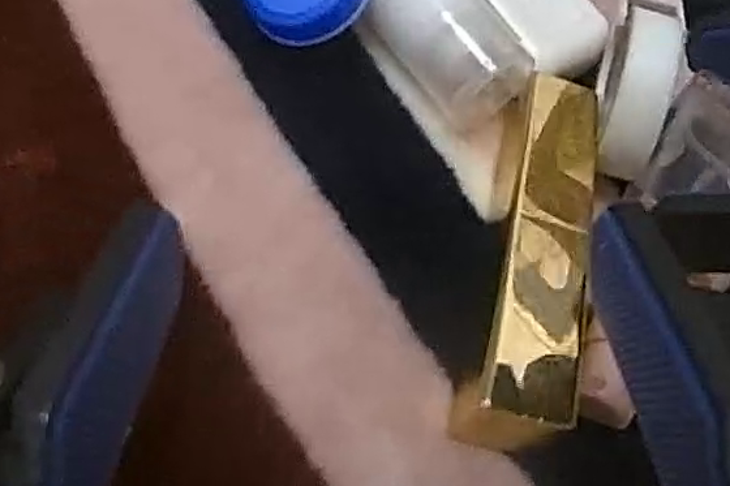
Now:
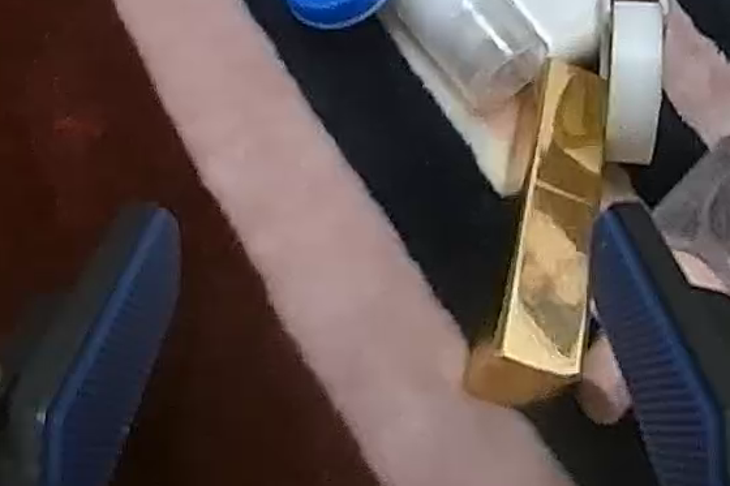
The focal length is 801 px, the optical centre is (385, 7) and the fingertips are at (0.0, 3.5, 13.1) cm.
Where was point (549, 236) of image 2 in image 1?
[539, 265]
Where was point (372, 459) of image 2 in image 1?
out of view
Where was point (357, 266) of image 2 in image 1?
[332, 308]
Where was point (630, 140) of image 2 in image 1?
[627, 156]
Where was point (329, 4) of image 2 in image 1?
[299, 19]
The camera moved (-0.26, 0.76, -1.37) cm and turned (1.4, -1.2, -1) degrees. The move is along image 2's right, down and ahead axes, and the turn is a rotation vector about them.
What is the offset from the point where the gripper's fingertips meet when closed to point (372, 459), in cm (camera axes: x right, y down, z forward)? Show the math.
In image 1: out of view, so can't triangulate
Estimated depth ~ 12.7 cm
Right of the camera ~ -0.2 cm
Down from the camera ~ 8.1 cm
From the fingertips = (right, down, depth) - fingertips = (-0.2, 8.1, 12.7) - (0.0, 3.5, 13.1) = (-0.2, 4.6, -0.4) cm
Would closing now pinch that exact spot? no
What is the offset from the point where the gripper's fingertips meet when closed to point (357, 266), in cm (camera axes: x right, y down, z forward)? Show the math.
In image 1: (332, 308)
Lens distortion: too large to triangulate
Estimated depth ~ 15.7 cm
Right of the camera ~ -0.6 cm
Down from the camera ~ 5.3 cm
From the fingertips = (right, down, depth) - fingertips = (-0.6, 5.3, 15.7) - (0.0, 3.5, 13.1) = (-0.6, 1.8, 2.6) cm
Would closing now pinch that exact spot? no
